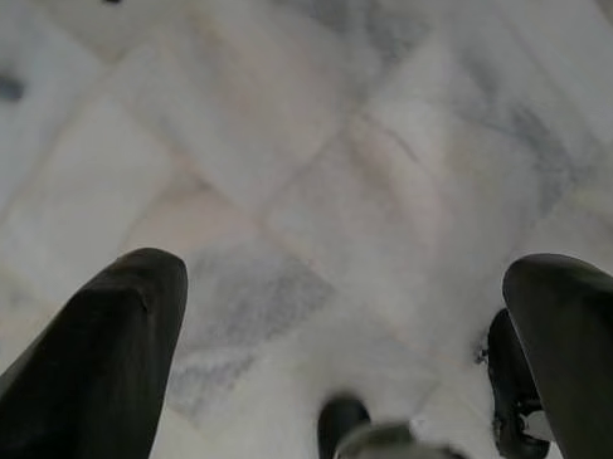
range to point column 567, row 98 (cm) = 64.3
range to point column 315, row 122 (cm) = 63.4
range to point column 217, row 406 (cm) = 61.8
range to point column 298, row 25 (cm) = 63.5
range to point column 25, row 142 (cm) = 62.2
